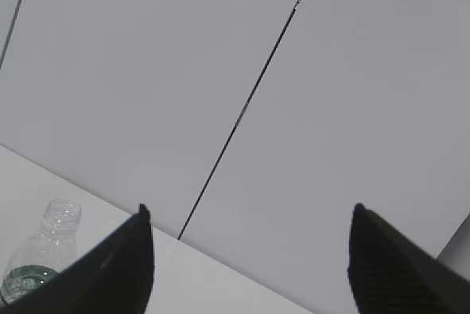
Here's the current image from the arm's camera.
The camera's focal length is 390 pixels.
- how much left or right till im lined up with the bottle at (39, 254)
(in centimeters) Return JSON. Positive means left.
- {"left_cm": 19.0}
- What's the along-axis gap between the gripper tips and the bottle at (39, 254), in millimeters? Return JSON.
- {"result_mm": 193}
